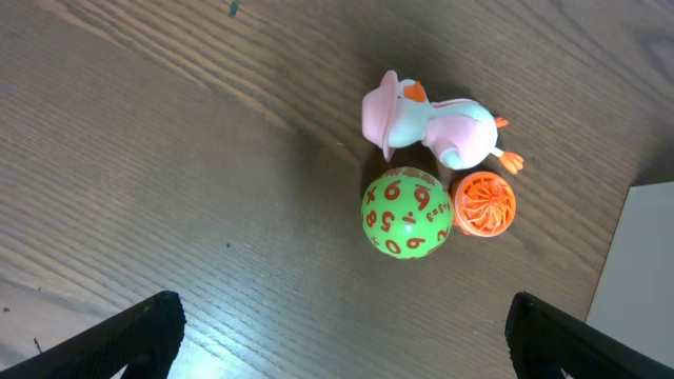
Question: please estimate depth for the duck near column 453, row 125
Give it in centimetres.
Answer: 25.0 centimetres.

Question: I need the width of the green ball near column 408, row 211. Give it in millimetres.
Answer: 61 millimetres.

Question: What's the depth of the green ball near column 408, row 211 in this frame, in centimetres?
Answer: 22.0 centimetres.

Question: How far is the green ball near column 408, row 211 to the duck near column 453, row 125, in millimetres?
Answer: 78 millimetres.

